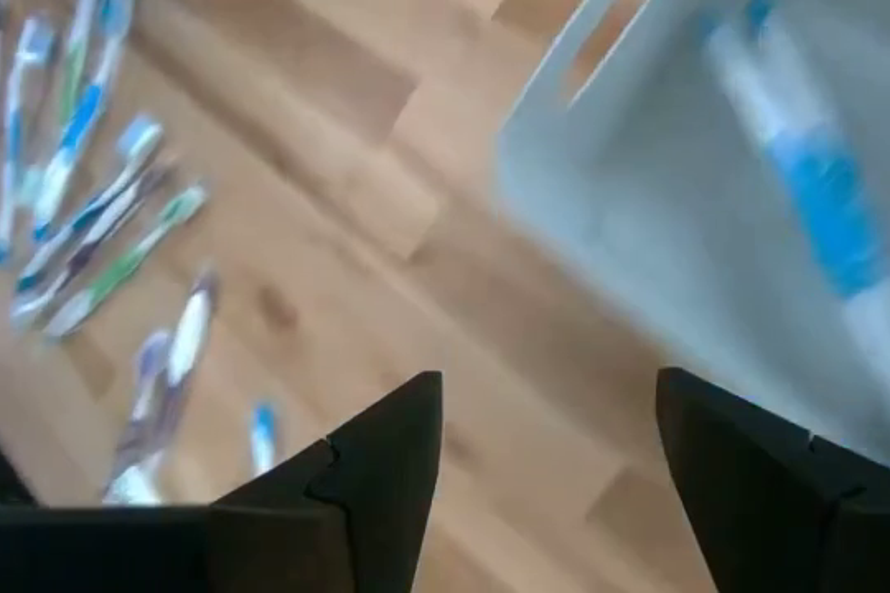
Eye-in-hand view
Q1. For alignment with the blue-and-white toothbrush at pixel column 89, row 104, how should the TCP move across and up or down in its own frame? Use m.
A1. 0.301 metres left, then 0.052 metres up

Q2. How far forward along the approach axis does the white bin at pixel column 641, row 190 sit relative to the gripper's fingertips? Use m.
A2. 0.131 metres

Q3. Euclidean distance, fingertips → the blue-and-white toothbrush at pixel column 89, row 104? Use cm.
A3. 42.1 centimetres

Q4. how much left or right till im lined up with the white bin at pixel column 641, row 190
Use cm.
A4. 4.6 centimetres right

